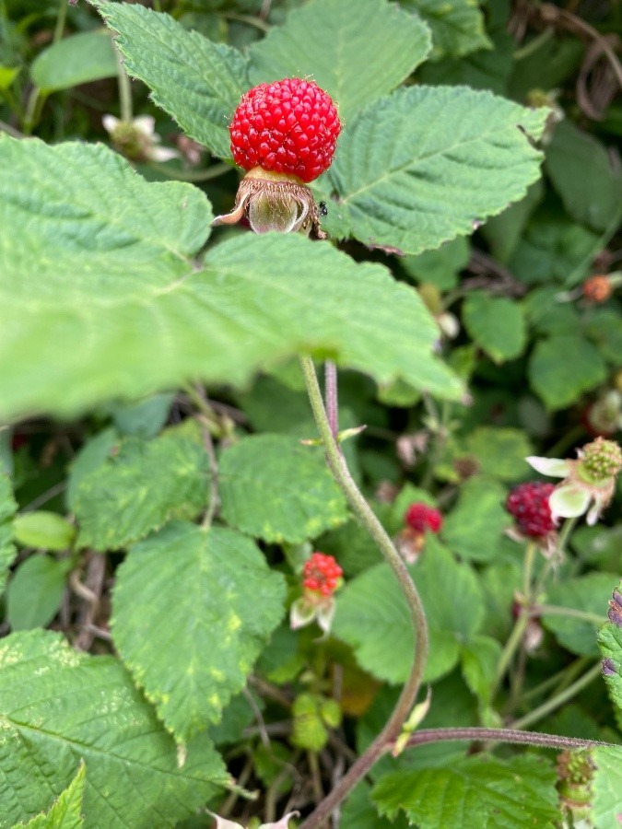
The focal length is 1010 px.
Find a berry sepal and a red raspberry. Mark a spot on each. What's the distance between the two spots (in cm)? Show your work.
Berry sepal: pixel (275, 204), depth ~ 14.1 cm
Red raspberry: pixel (286, 129), depth ~ 13.8 cm
Offset across the image ~ 1.0 cm
Depth offset = 14.1 - 13.8 = 0.3 cm
Total distance = sqrt(offset across the image**2 + depth offset**2) = sqrt(1.0**2 + 0.3**2) = 1.0 cm
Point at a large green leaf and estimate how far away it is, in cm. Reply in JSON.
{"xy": [430, 166], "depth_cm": 16.7}
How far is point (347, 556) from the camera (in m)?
0.23
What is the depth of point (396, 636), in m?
0.21
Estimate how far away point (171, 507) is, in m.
0.19
